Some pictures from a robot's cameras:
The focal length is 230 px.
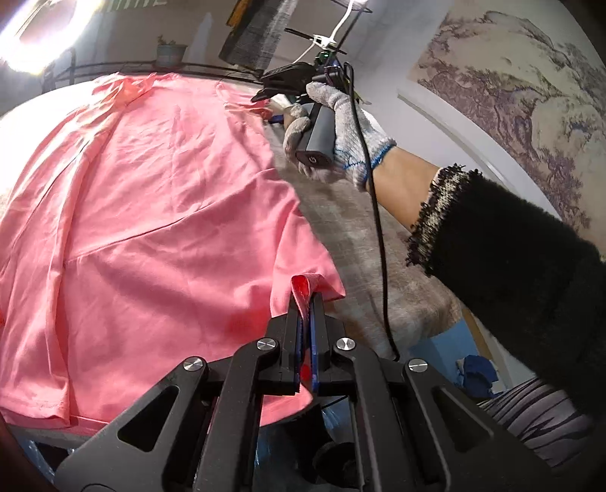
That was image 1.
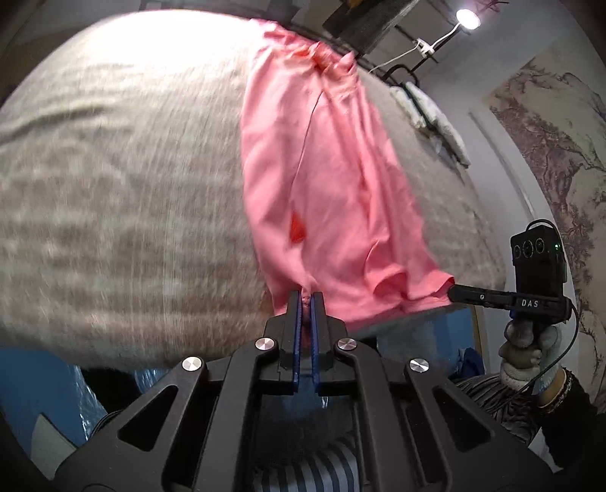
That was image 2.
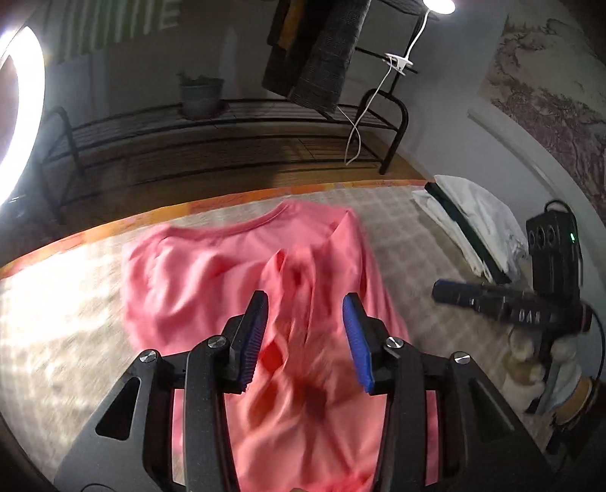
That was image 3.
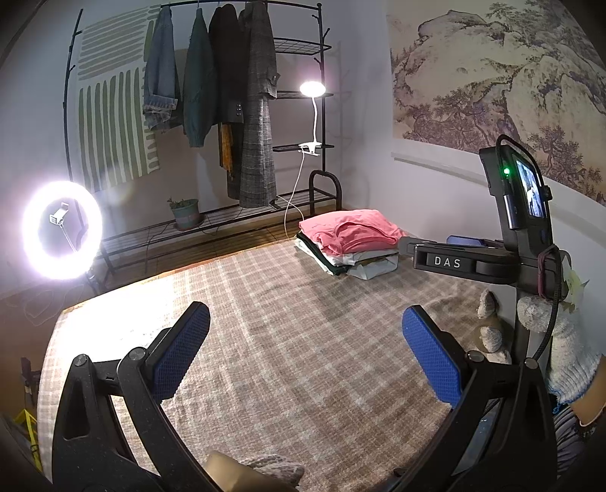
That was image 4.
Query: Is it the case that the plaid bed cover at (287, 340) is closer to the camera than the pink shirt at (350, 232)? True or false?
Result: true
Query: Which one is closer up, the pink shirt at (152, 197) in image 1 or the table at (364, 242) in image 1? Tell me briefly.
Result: the pink shirt
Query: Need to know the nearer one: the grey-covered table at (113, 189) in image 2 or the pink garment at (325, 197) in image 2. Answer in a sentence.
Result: It's the grey-covered table.
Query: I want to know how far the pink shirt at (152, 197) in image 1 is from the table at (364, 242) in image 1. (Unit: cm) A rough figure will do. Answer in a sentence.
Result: I'd say 22cm.
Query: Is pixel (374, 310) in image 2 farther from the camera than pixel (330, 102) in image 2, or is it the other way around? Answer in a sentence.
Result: That's pixel (330, 102) in image 2.
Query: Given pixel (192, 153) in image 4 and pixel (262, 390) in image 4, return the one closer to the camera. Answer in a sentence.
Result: It's pixel (262, 390) in image 4.
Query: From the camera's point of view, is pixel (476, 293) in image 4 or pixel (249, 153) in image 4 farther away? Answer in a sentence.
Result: Pixel (249, 153) in image 4 is further.
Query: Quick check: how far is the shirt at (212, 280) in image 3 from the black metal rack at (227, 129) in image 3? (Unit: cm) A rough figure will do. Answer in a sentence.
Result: It's about 106cm.
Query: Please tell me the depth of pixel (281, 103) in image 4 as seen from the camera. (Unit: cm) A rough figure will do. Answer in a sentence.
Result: Pixel (281, 103) in image 4 sits about 139cm away.
